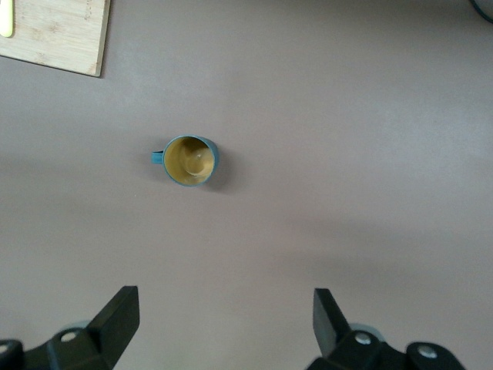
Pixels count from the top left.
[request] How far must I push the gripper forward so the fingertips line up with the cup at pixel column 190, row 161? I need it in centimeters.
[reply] 40.3
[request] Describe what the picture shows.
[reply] A blue mug with a yellowish-brown inside sits on a plain grey surface, with part of a light wooden board at the top left and two black gripper fingers at the bottom.
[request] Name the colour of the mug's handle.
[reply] The mug's handle is blue.
